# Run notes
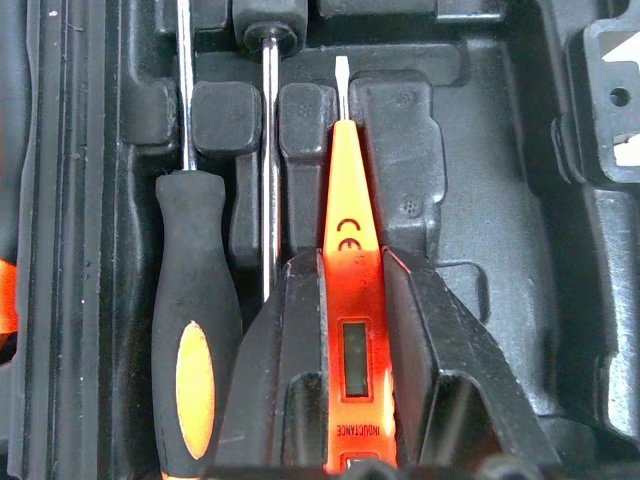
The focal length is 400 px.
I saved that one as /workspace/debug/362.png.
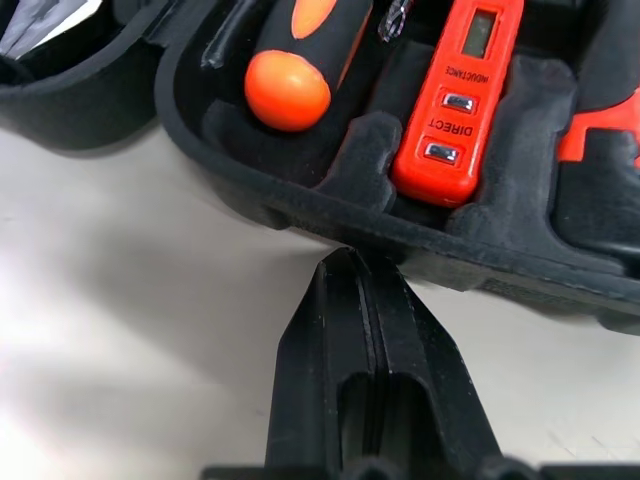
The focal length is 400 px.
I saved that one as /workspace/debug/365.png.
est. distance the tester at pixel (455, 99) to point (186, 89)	6.1 centimeters
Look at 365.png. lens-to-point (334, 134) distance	10.4 centimeters
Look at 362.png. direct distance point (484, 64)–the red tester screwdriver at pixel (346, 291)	8.5 centimeters
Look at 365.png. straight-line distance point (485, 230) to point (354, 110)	5.1 centimeters
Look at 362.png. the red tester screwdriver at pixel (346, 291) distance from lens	9.7 centimeters
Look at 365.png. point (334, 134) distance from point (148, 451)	8.8 centimeters
